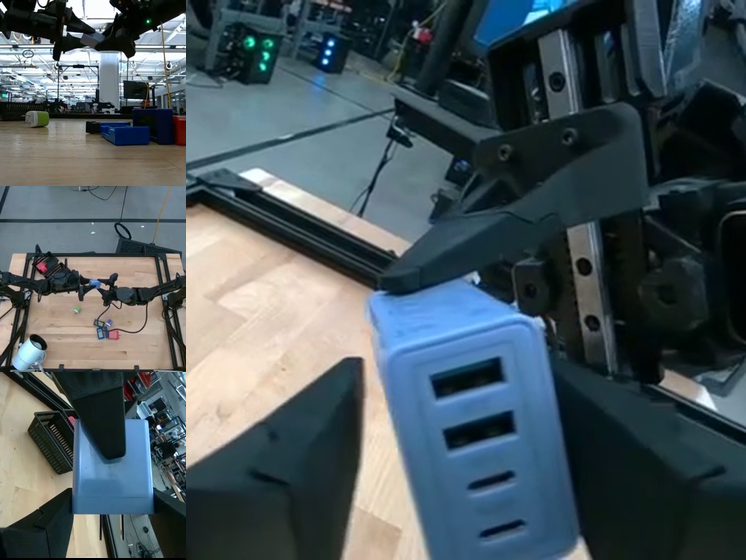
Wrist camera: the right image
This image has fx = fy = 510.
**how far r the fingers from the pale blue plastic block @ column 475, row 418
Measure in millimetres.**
28

